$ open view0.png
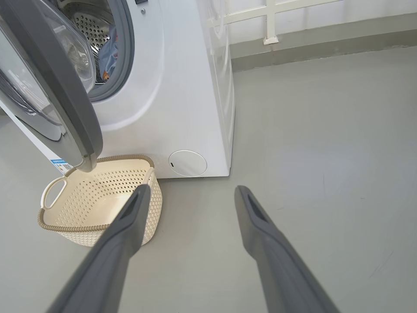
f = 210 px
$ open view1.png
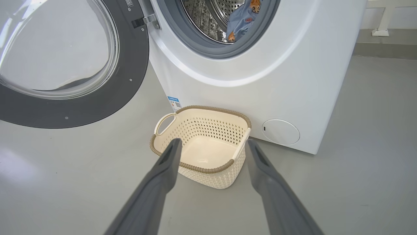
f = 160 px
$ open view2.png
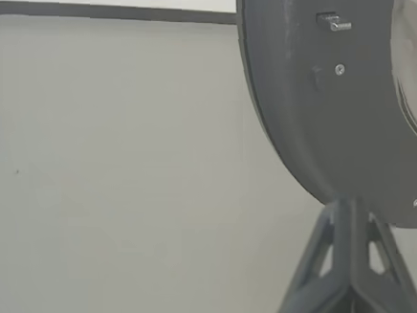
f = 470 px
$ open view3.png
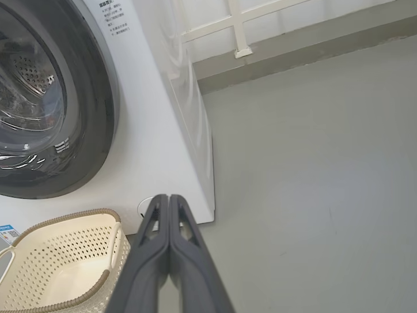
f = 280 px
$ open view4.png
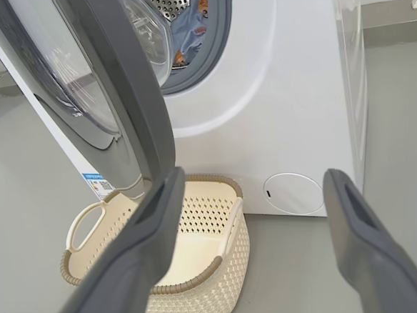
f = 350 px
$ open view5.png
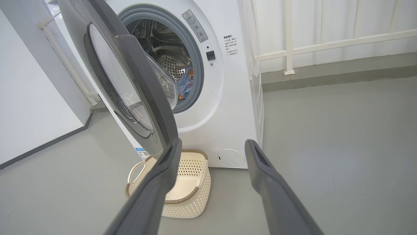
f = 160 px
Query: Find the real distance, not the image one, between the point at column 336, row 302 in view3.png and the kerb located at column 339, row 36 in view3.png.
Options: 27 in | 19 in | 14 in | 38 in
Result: 38 in
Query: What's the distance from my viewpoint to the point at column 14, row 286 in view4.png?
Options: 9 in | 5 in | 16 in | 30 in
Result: 30 in
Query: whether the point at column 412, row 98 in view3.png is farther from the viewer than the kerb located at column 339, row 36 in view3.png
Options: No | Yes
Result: No
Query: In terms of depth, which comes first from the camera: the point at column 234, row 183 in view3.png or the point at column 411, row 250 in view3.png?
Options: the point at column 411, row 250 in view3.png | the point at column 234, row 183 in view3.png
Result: the point at column 411, row 250 in view3.png
